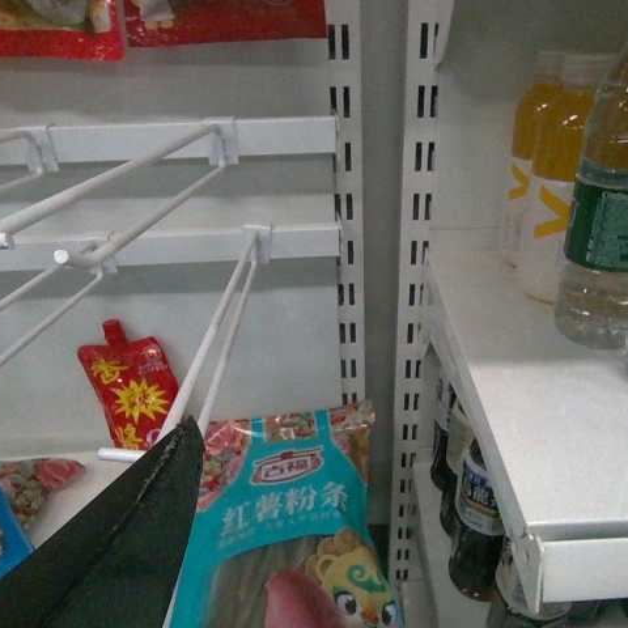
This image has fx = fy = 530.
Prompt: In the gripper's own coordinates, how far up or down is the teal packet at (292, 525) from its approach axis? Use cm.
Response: Down: 32.4 cm.

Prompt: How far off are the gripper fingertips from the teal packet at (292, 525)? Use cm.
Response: Approximately 41.1 cm.

